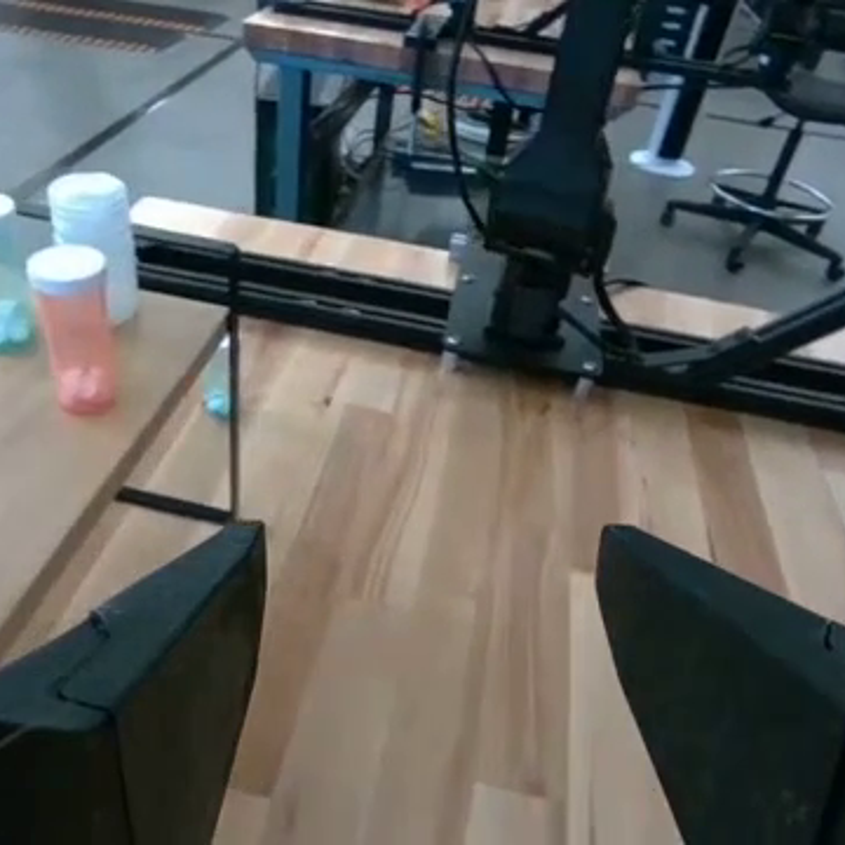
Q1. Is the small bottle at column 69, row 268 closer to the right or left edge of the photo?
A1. left

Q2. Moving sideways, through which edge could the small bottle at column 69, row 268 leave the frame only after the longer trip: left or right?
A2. right

